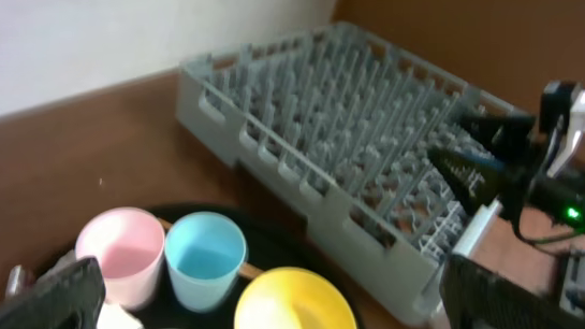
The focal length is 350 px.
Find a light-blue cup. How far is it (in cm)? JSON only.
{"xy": [205, 258], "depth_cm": 40.5}
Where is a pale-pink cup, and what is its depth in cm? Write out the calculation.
Location: (122, 253)
Opposite edges: (100, 214), (155, 291)
Apparent size = sqrt((155 - 100)**2 + (291 - 214)**2) = 95 px
Physical size ~ 9.3 cm
Distance = focal length * physical size / apparent size = 350 * 9.3 / 95 = 34.3 cm
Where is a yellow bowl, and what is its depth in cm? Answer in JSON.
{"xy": [295, 308], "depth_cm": 38.0}
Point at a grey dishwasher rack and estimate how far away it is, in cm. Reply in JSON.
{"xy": [338, 118], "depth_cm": 67.7}
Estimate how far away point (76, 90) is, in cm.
61.1
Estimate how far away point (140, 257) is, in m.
0.366
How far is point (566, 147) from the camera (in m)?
0.322
